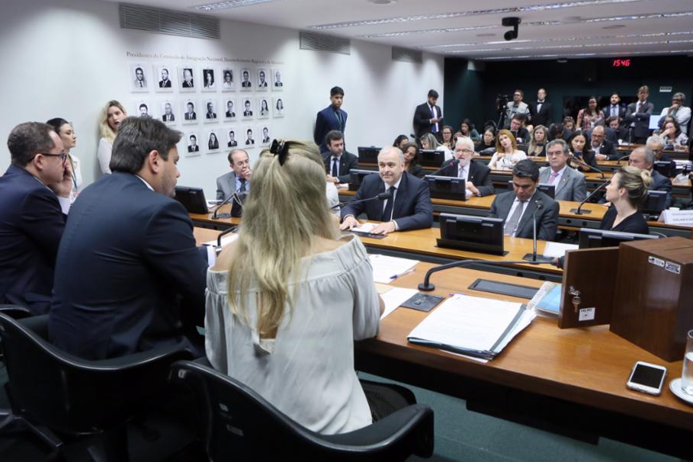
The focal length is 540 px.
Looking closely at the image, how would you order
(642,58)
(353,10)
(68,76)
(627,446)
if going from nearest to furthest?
(627,446), (68,76), (353,10), (642,58)

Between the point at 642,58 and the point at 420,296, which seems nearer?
the point at 420,296

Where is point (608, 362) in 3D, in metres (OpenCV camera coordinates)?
(0.73, 0.37, 1.49)

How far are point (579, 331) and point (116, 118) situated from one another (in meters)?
5.45

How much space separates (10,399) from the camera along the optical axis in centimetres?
245

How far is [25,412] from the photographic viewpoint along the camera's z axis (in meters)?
1.83

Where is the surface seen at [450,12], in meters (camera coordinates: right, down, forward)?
(1.39, -2.93, 7.27)

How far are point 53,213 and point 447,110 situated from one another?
44.8 feet

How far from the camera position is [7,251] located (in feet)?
7.51

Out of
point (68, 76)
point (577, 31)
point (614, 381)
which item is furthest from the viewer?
point (577, 31)

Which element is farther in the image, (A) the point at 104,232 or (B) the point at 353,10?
(B) the point at 353,10

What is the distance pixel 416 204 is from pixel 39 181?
8.06 ft

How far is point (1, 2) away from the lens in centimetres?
501

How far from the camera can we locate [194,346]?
2.01 meters

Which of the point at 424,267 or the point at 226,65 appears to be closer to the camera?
the point at 424,267

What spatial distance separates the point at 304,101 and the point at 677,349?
796 cm

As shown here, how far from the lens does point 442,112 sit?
1421 centimetres

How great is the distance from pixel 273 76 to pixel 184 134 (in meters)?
1.97

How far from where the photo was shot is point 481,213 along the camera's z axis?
4714mm

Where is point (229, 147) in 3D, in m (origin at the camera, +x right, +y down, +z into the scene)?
(-1.62, -1.16, 7.60)

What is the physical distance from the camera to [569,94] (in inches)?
679

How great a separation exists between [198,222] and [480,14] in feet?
17.0

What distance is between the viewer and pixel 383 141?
1135 centimetres
